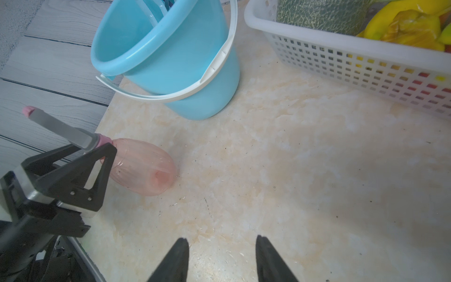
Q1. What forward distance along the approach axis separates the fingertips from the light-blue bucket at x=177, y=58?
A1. approx. 15.2 cm

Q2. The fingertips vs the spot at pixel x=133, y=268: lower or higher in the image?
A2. higher

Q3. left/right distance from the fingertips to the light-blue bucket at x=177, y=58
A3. left by 5.6 cm

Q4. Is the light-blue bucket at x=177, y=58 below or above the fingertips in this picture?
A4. above

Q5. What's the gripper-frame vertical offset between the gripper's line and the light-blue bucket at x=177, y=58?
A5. up by 9.5 cm

